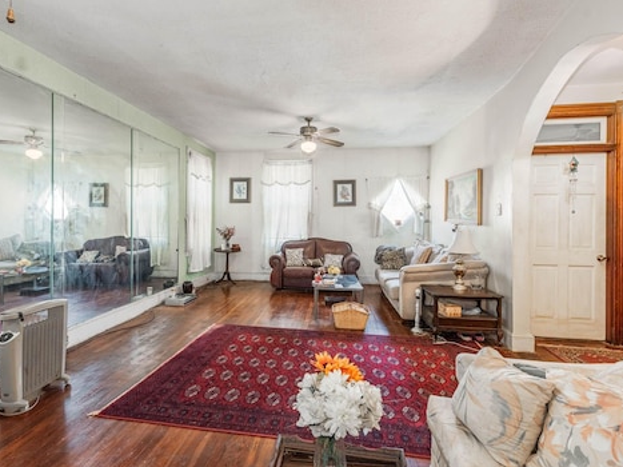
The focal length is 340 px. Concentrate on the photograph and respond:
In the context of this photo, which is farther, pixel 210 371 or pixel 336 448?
pixel 210 371

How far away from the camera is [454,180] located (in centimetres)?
519

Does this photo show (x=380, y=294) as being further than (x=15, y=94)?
Yes

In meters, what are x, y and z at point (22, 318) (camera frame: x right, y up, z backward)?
(-1.98, -0.58, -2.20)

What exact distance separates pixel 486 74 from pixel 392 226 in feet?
12.2

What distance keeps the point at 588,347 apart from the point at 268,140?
516cm

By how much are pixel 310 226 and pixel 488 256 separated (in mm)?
3535

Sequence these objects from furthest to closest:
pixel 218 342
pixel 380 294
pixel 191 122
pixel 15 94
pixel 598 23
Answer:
1. pixel 380 294
2. pixel 191 122
3. pixel 218 342
4. pixel 15 94
5. pixel 598 23

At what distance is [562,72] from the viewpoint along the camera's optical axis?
2.66 metres

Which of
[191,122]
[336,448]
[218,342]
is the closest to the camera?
[336,448]

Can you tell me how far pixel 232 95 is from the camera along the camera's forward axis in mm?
3807

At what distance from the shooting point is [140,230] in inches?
176

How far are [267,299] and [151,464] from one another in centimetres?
371

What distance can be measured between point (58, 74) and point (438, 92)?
395 cm

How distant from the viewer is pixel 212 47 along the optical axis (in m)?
2.73

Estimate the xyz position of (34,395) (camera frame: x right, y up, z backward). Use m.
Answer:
(-1.96, -1.14, -2.30)

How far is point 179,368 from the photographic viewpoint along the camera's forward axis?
293 cm

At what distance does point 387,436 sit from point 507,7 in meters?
2.92

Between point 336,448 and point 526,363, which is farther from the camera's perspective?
point 526,363

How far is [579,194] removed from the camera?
3.83 meters

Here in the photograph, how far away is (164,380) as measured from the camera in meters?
2.71

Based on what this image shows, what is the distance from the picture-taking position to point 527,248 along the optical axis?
135 inches

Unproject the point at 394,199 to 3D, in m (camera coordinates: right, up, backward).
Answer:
(1.62, 0.69, -6.80)
